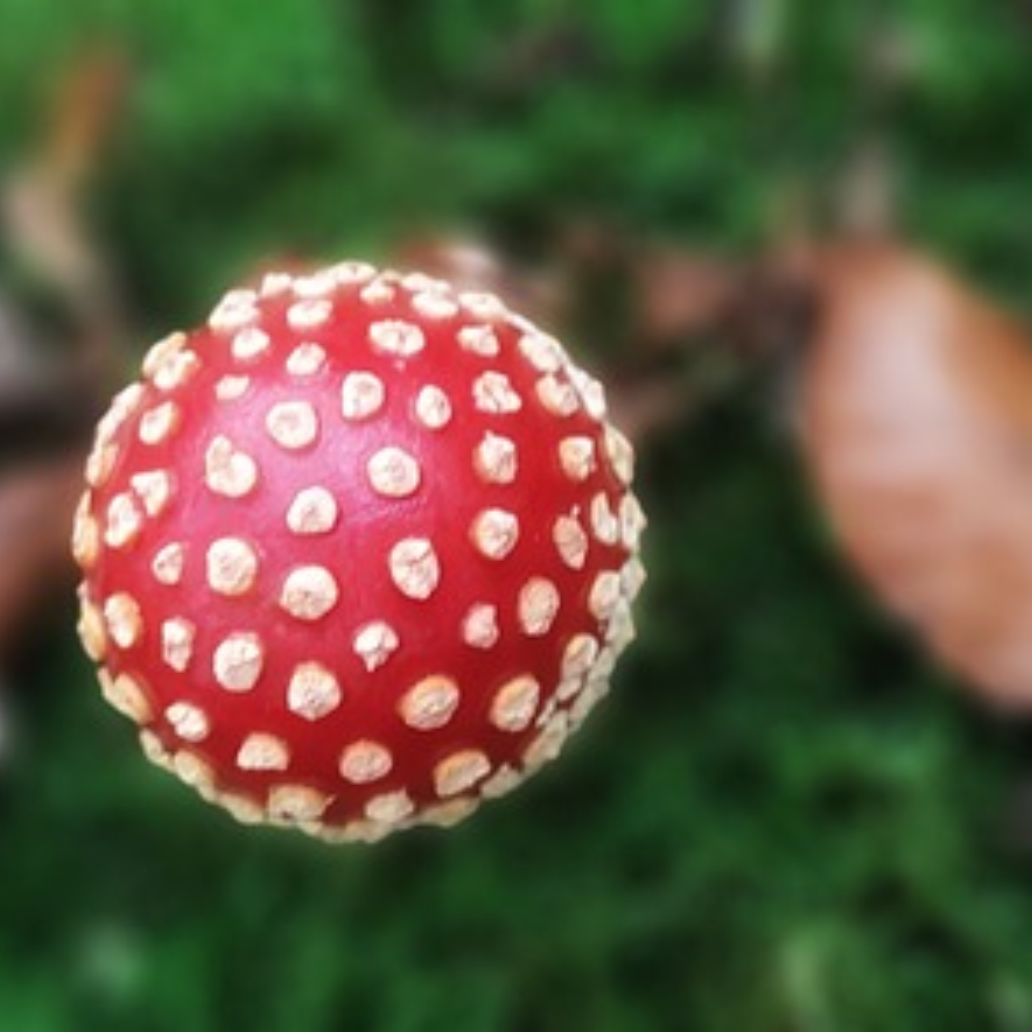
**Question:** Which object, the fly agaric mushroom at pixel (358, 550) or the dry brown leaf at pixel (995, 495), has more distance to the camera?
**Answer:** Looks like the dry brown leaf.

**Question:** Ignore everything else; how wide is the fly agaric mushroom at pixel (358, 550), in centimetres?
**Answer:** I'd estimate 6.1 centimetres.

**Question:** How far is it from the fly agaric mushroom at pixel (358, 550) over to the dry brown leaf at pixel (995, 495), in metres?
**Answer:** About 0.114 metres, straight-line.

